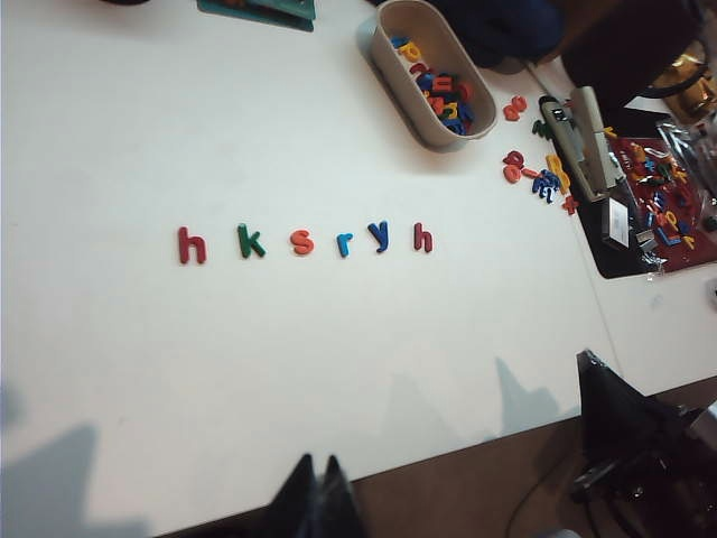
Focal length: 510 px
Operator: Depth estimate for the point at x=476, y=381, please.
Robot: Close to 0.533 meters.
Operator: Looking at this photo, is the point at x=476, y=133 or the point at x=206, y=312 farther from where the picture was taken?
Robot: The point at x=476, y=133 is further.
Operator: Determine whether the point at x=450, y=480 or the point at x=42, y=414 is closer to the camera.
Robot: The closer one is the point at x=42, y=414.
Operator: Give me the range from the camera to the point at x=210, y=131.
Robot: Approximately 0.482 meters.
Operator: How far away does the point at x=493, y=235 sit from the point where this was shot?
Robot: Around 0.619 meters.
